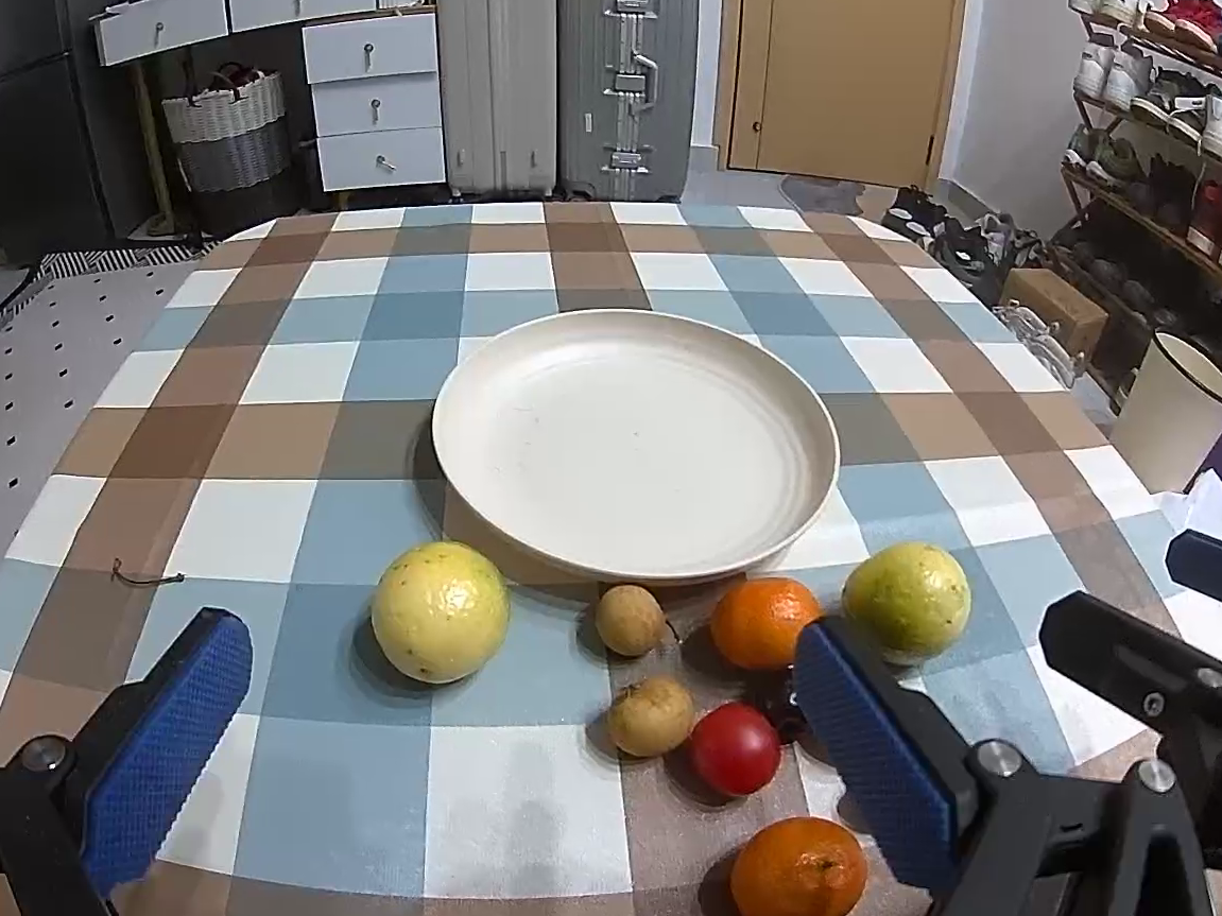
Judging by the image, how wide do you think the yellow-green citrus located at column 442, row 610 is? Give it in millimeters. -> 50
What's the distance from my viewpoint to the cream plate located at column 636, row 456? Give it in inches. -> 12.7
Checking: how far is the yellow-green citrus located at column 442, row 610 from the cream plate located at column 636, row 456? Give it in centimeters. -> 14.9
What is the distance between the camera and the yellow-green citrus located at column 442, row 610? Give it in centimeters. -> 20.8
